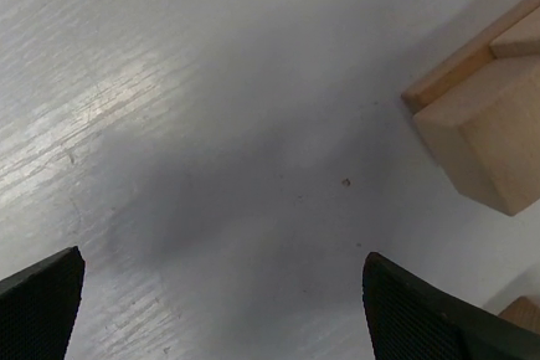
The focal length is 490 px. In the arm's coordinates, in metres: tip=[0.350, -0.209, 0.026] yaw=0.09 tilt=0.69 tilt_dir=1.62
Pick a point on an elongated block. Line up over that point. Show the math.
Elongated block: pixel (512, 132)
Where the gripper would land: (220, 241)
Offset right in the image ≈ 0.072 m
Offset up in the image ≈ 0.041 m
Image right, in the arm's axes = (cos(yaw), sin(yaw)) = (cos(0.09), sin(0.09)) = (0.996, 0.090)
Image up, in the arm's axes = (-sin(yaw), cos(yaw)) = (-0.090, 0.996)
Move = offset right × image right + offset up × image up = 0.072 × (0.996, 0.090) + 0.041 × (-0.090, 0.996) = (0.068, 0.047) m
Goal = tip + move = (0.350, -0.209) + (0.068, 0.047) = (0.418, -0.162) m
Distance to move = √(0.068² + 0.047²) = 0.083 m
Lined up before the move (within 0.02 m)? 0.083 ≥ 0.02, so no
